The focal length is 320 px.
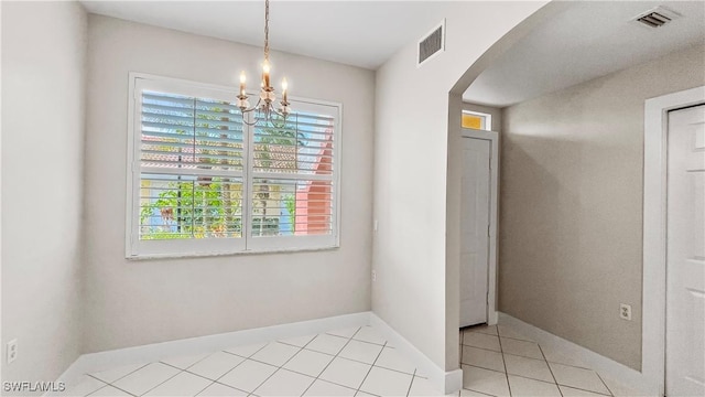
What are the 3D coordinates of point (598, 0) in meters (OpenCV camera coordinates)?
(1.39, -1.12, 1.78)

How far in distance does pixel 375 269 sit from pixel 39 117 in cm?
284

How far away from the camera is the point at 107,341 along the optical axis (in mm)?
2455

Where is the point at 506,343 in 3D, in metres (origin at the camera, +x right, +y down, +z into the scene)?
(1.50, 1.41, 3.07)

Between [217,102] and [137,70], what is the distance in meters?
0.62

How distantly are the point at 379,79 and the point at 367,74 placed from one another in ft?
0.51

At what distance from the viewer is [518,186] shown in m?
3.48

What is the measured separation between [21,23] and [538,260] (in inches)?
168

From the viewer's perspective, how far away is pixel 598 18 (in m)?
1.94

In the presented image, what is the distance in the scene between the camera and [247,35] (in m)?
2.71

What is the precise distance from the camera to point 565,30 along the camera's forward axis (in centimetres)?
210

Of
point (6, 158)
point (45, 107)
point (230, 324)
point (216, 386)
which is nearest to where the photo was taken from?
point (6, 158)

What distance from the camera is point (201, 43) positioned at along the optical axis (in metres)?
2.72

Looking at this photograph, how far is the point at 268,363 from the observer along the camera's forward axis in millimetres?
2564

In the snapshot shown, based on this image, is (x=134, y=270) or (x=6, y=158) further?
(x=134, y=270)

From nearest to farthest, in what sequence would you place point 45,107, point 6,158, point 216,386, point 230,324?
point 6,158
point 45,107
point 216,386
point 230,324

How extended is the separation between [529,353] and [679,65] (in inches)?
100

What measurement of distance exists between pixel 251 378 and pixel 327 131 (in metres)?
2.23

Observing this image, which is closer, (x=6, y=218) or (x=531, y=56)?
(x=6, y=218)

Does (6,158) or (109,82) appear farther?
(109,82)

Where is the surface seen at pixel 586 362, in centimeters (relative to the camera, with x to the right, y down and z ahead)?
(199, 139, 269)

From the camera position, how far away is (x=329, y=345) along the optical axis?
2887 mm

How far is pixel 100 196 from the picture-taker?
7.98ft
